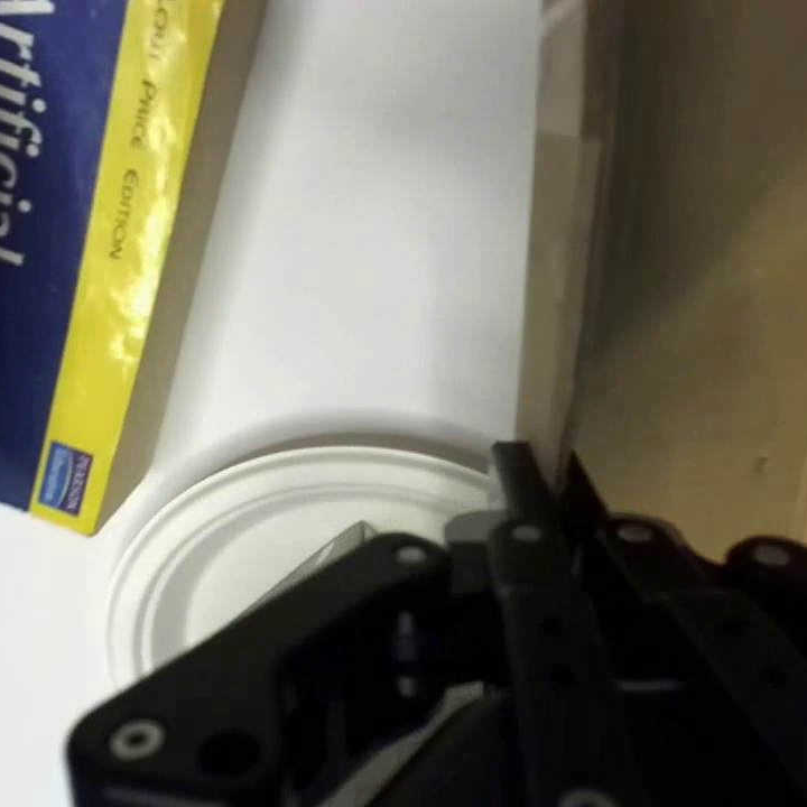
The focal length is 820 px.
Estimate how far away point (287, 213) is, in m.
0.277
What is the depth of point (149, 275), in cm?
24.6
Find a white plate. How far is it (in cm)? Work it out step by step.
Pixel: (246, 525)
Edges: (109, 608), (435, 457)
Span in pixels = √((435 − 109)² + (608 − 457)²) = 359 px
Actual span ≈ 14.7 cm
Depth = focal length × actual span ÷ span in pixels = 820 × 14.7 ÷ 359 = 33.6 cm
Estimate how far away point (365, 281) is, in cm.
28.4
